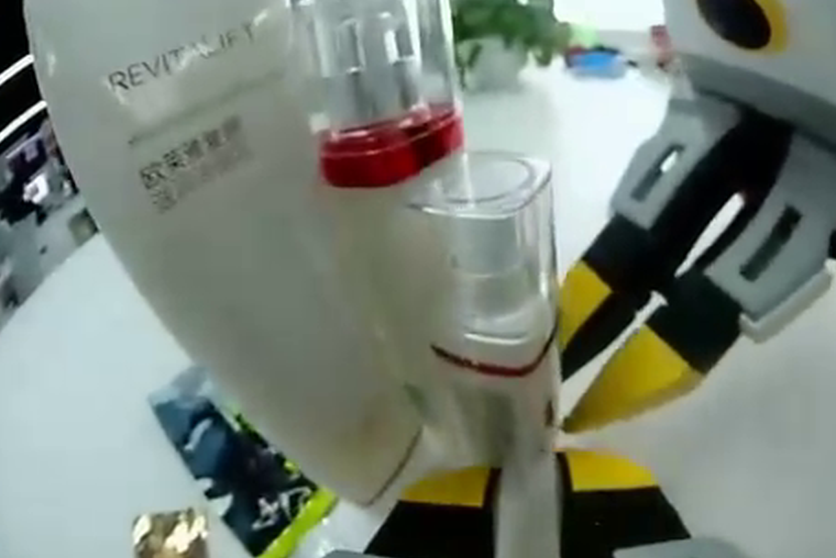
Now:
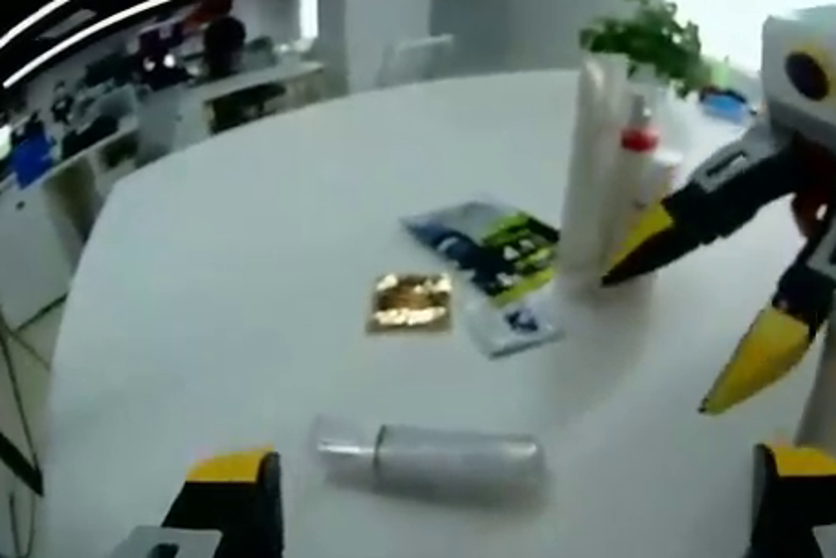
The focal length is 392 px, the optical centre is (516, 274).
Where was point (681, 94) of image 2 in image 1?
[541, 63]
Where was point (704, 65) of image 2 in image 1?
[561, 22]
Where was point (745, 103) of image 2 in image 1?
[619, 54]
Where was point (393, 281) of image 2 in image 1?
[146, 526]
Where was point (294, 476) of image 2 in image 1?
out of view
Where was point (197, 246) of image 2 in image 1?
out of view
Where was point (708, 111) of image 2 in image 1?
[578, 73]
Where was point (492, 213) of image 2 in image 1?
hidden
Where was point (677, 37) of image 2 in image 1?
out of view
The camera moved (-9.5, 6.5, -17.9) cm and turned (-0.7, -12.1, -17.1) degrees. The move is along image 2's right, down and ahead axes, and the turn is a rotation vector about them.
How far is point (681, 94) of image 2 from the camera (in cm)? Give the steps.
Match in image 1: (541, 63)
Lens distortion: too large to triangulate
Estimated depth ≈ 99.4 cm
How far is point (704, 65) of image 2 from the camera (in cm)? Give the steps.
Match in image 1: (561, 22)
Lens distortion: too large to triangulate
Estimated depth ≈ 92.5 cm
